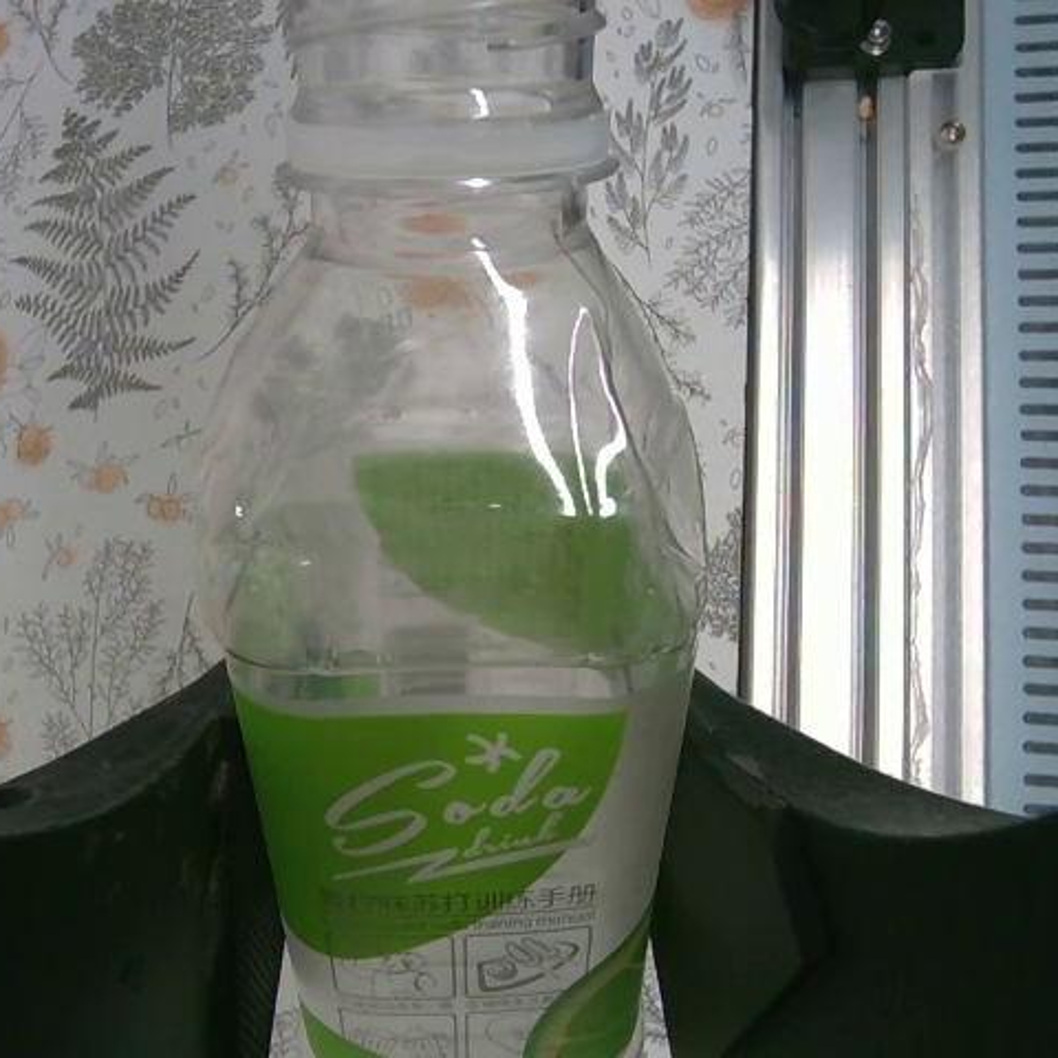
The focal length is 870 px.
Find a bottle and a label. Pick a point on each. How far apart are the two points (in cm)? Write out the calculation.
Bottle: at (448, 519), depth ≈ 8.1 cm
Label: at (468, 858), depth ≈ 9.3 cm
Gap across the image ≈ 3.6 cm
Depth gap = 9.3 − 8.1 = 1.2 cm
Total distance = √(gap across the image² + depth gap²) = √(3.6² + 1.2²) = 3.8 cm
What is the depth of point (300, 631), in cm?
8.5
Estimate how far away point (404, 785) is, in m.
0.088
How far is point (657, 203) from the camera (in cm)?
37.7
